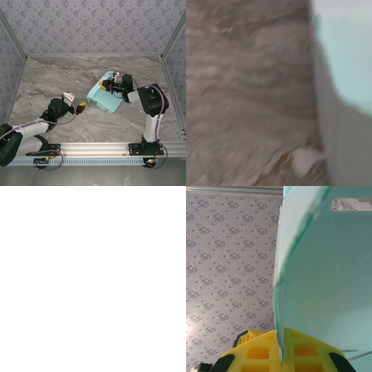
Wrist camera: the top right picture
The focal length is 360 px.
How far off is the paper box at pixel (357, 37) from whoever took this picture? (Unit: mm) -> Approx. 169 millimetres.
I'd like to know which is nearer the camera: point (332, 140) or point (246, 128). -> Point (332, 140).
How far off is point (268, 118) from whoever took this picture? (Unit: mm) -> Approx. 259 millimetres.
Order point (294, 35) and point (279, 112) by distance to the camera: which is closest? -> Point (279, 112).
